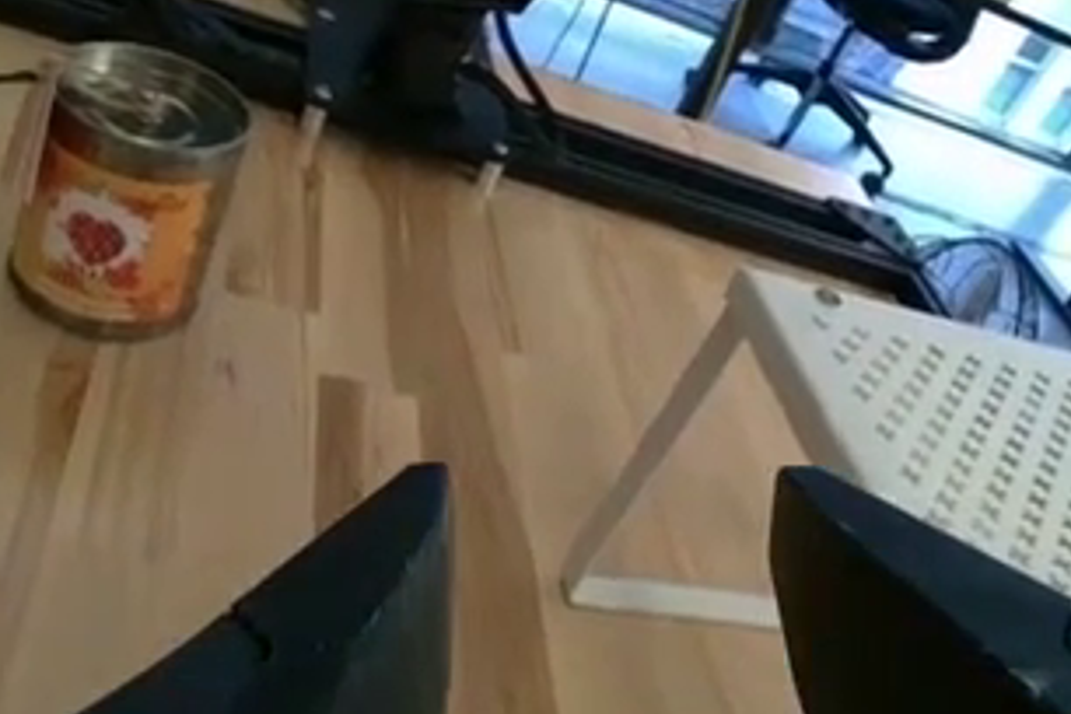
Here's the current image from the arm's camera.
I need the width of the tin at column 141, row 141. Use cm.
Width-wise, the tin at column 141, row 141 comes in at 6.9 centimetres.

